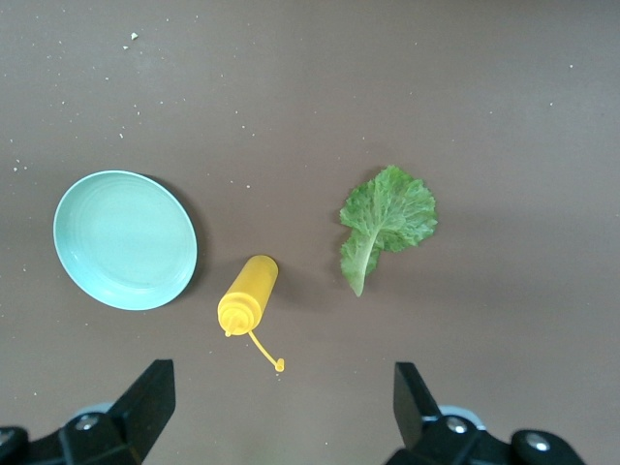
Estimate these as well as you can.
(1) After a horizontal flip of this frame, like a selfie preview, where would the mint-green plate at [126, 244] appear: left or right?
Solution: right
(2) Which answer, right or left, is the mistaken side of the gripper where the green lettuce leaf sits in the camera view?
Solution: left
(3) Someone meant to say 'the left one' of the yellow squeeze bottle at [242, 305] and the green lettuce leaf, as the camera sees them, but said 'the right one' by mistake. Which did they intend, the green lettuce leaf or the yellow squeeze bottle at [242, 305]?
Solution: the yellow squeeze bottle
